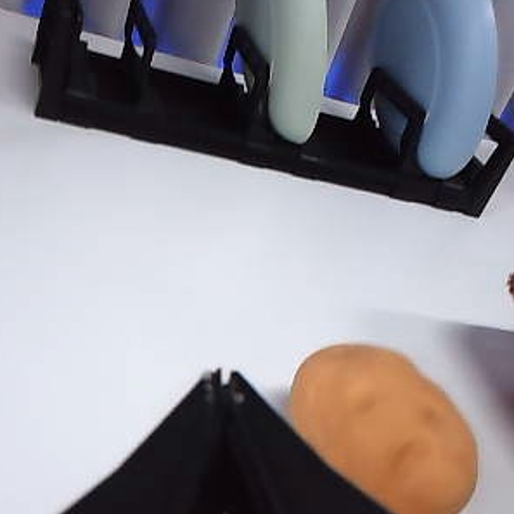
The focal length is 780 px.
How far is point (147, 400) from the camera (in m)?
0.36
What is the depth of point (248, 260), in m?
0.50
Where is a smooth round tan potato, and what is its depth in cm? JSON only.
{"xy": [379, 421], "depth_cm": 31.5}
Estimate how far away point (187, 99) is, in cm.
64.1
